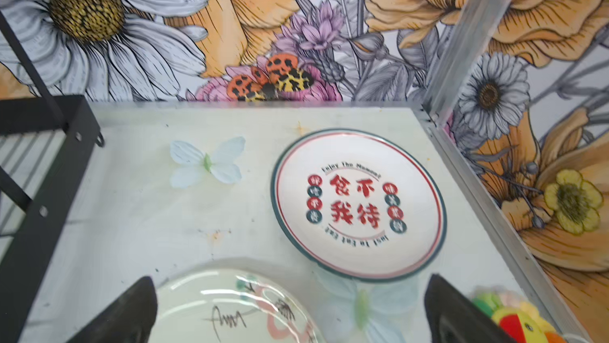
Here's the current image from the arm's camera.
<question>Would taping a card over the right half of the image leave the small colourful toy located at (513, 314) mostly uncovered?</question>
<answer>No.</answer>
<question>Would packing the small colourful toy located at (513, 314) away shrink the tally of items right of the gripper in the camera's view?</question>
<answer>Yes.</answer>
